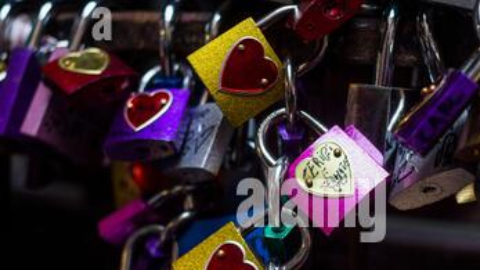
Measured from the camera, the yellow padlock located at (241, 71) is 62.2 centimetres away.
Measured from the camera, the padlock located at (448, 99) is 56.6 centimetres away.
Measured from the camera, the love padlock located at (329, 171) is 58.7 centimetres away.
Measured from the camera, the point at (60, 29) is 73.2 centimetres away.
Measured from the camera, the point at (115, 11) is 70.8 centimetres away.
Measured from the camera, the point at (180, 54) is 69.1 centimetres away.
